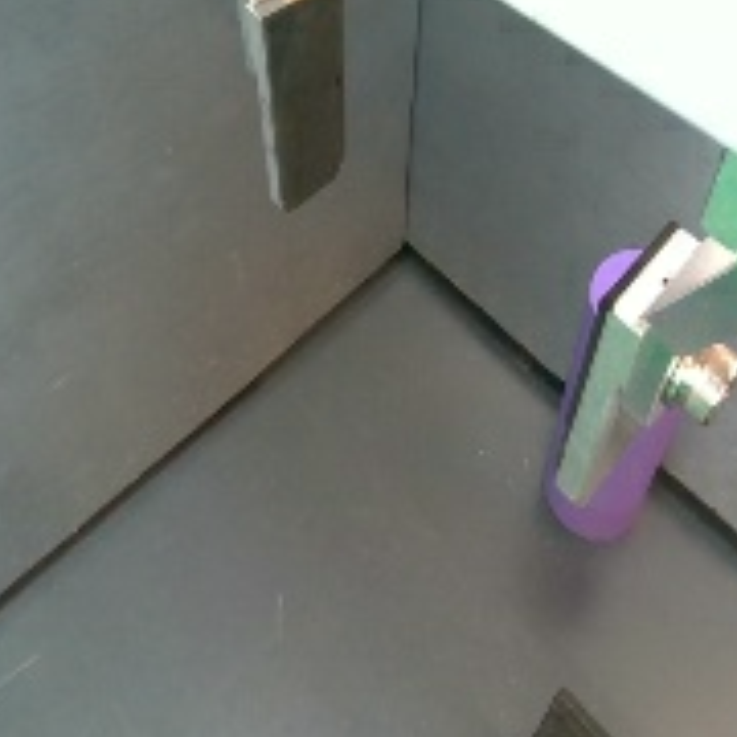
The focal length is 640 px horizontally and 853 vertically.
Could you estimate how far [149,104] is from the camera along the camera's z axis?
0.337 m

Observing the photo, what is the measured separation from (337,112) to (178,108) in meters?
0.206

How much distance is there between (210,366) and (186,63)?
11.9 cm

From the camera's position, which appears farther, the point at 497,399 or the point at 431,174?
the point at 431,174

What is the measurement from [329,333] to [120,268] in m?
0.120

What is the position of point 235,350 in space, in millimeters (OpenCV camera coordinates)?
(-73, -7, 358)

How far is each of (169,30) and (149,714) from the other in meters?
0.253

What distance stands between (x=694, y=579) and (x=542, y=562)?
7.4 cm

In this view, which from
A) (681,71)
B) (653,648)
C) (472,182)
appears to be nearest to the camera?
(681,71)

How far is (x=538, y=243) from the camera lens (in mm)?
367

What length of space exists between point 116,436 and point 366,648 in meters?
0.150

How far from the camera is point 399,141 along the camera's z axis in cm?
41.2

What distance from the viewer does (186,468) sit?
1.124 feet

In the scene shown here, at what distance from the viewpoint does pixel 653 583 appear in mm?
302

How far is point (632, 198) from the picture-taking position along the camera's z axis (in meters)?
0.340

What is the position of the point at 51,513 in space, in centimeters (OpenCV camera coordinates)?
(-15.4, 5.3, 31.1)

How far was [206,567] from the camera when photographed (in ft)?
1.026

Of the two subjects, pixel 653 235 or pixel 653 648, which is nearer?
pixel 653 648

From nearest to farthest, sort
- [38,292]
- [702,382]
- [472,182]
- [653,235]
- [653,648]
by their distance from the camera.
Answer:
1. [702,382]
2. [653,648]
3. [38,292]
4. [653,235]
5. [472,182]

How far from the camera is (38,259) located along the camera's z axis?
1.022ft

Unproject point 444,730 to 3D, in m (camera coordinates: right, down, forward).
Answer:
(0.033, 0.118, 0.269)

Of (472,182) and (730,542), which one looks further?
(472,182)

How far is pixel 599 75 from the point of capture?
13.79 inches
